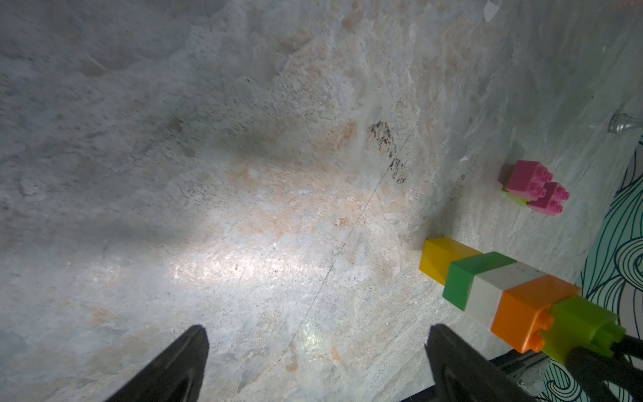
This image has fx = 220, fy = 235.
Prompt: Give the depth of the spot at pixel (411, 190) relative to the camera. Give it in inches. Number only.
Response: 7.9

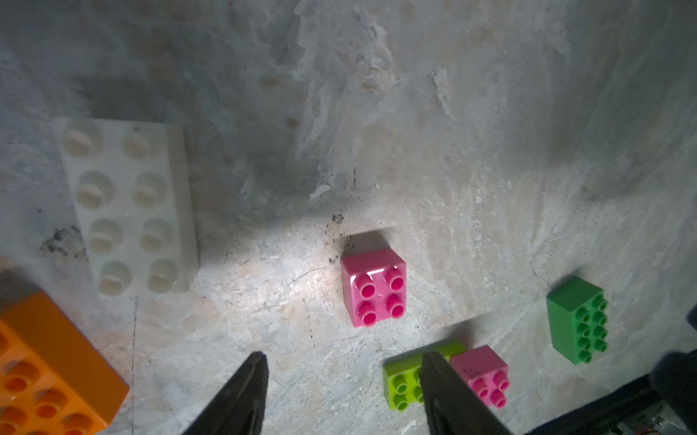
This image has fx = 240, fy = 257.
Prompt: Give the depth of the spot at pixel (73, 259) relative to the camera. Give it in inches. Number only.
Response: 4.3

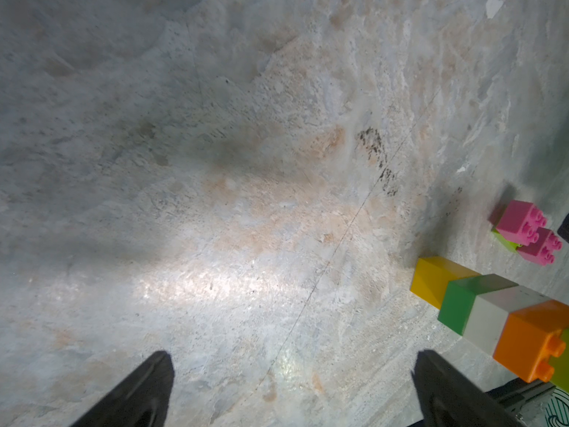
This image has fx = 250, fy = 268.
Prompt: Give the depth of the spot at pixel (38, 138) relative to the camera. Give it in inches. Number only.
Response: 4.0

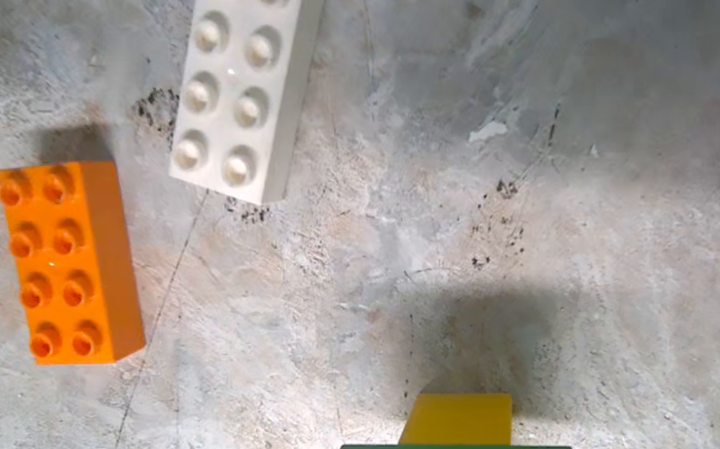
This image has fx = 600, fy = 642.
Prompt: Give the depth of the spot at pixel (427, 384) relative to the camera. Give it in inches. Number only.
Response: 7.8

